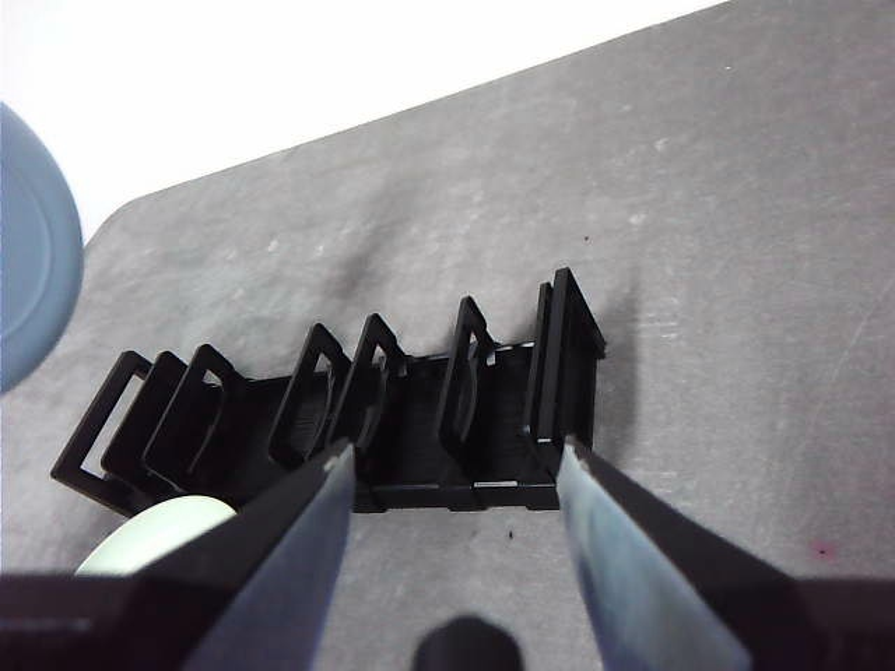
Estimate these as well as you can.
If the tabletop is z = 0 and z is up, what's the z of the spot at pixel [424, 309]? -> Roughly 0.0 cm.
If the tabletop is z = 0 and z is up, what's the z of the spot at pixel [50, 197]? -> Roughly 24.4 cm.
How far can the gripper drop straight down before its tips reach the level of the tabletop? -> Roughly 22.7 cm.
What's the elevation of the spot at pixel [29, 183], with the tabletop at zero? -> Roughly 25.6 cm.
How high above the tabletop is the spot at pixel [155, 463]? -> Roughly 6.8 cm.
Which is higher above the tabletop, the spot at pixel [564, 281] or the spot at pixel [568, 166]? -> The spot at pixel [564, 281].
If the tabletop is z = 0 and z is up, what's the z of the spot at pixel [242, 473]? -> Roughly 1.5 cm.
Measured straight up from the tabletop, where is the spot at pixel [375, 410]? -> Roughly 3.0 cm.
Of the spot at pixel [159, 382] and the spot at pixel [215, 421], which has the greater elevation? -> The spot at pixel [159, 382].
